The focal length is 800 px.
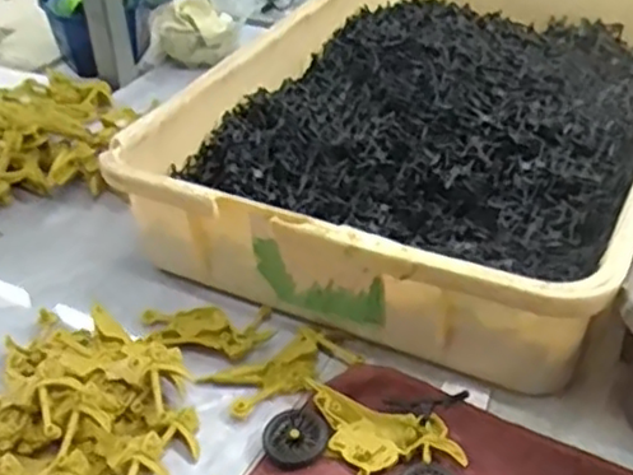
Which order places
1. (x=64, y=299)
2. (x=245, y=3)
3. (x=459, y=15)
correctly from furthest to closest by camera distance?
(x=245, y=3)
(x=459, y=15)
(x=64, y=299)

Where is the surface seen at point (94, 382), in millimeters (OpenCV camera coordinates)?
(-136, 89, 481)

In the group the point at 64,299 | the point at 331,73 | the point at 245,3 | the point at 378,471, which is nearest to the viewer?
the point at 378,471

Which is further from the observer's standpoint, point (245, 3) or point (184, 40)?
point (245, 3)

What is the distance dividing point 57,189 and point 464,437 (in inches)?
16.26

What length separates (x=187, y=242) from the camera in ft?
1.844

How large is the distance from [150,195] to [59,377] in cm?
14.3

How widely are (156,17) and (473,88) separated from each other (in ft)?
1.387

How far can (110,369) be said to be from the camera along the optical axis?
1.599 ft

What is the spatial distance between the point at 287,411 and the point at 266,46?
1.191 feet

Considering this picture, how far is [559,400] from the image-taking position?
0.497 metres

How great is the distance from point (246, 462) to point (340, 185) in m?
0.237

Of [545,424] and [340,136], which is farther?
[340,136]

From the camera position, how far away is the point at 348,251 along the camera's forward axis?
1.555 ft

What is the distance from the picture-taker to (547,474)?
0.437 m

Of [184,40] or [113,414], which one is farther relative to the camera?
[184,40]

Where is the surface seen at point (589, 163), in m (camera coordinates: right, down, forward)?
(0.203, -0.055, 0.608)

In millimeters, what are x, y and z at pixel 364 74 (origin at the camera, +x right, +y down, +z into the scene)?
(43, -145, 721)

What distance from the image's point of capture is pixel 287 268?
1.732ft

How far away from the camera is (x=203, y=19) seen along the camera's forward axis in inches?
33.78

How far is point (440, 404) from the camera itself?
18.12 inches

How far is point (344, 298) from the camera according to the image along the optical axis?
0.521 metres

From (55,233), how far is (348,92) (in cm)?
27.8
